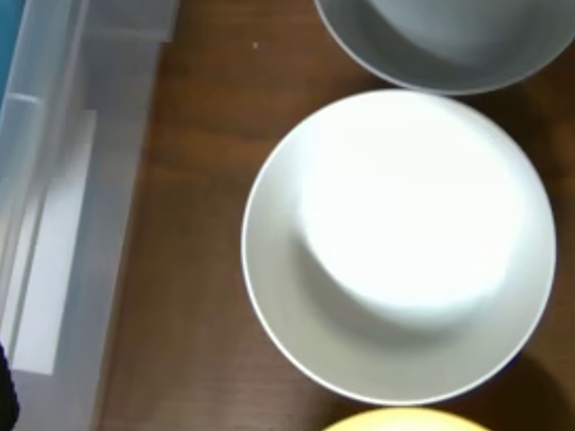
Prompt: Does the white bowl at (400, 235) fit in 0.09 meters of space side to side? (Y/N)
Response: N

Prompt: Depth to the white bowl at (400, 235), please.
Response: 0.304 meters

